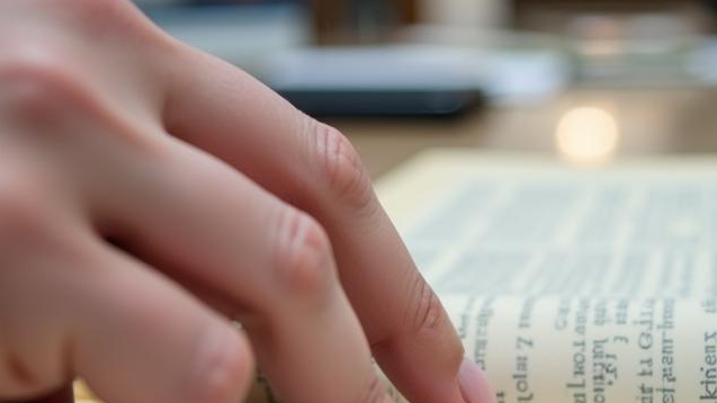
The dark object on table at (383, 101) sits 119 centimeters from the camera.
